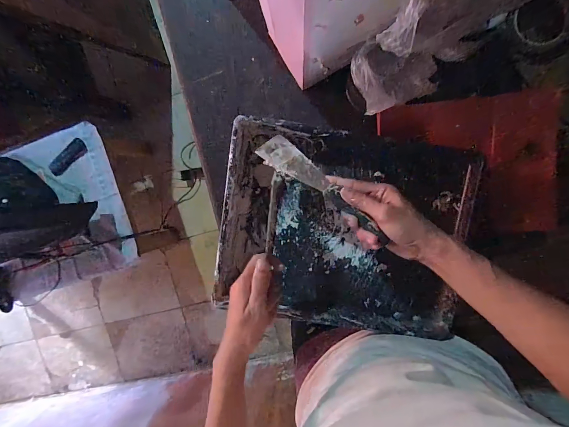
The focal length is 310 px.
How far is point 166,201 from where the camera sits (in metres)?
1.39

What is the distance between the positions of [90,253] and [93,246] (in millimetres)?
33

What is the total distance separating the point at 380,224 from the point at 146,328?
145.8 cm

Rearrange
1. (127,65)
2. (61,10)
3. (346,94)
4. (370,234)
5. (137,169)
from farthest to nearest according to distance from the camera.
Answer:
1. (137,169)
2. (127,65)
3. (61,10)
4. (346,94)
5. (370,234)

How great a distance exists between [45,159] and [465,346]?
49.82 inches

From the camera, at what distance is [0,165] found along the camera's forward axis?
103.9cm

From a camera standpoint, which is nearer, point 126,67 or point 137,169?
point 126,67

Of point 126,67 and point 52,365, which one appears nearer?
point 126,67

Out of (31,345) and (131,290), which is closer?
(131,290)

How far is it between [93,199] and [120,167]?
1.031 ft

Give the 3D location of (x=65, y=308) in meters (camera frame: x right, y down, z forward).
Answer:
(-1.081, 0.466, 1.523)

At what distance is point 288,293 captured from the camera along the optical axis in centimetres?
48.9

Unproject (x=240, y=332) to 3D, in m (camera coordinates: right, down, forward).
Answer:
(-0.050, 0.135, 0.352)

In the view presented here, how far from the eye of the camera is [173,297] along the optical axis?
142.3 cm

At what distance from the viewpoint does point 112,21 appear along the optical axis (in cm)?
112.6

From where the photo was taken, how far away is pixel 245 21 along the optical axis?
0.49 metres

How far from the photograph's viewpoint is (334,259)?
48.5cm

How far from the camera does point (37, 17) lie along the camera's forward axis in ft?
3.29

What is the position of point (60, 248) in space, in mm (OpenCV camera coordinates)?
(-764, 119, 1055)

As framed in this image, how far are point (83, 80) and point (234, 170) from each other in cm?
107.9

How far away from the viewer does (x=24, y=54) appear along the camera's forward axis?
40.12 inches

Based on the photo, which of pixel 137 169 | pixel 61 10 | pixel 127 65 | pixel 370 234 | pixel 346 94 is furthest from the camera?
pixel 137 169
